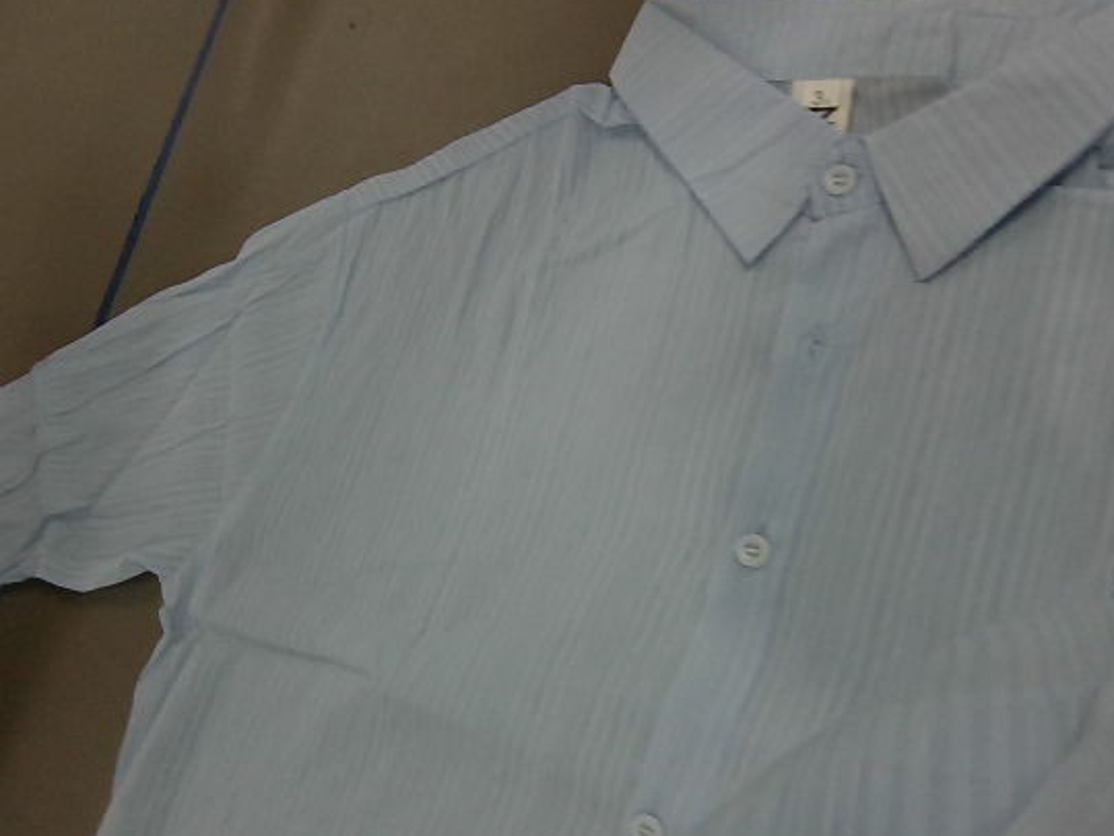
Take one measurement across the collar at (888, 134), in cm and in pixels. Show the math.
Real size ≈ 17.3 cm
Edges: (656, 146), (1111, 124)
Size in the image = sqrt((1111 - 656)^2 + (146 - 124)^2) = 456 px
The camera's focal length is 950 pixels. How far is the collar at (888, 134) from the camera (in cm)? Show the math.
Distance = focal length * real size / size in the image = 950 * 17.3 / 456 = 36.0 cm
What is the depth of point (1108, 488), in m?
0.31
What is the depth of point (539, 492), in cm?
40.0
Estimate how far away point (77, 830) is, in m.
0.48
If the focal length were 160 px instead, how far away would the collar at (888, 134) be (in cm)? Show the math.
Distance = focal length * real size / size in the image = 160 * 17.3 / 456 = 6.1 cm
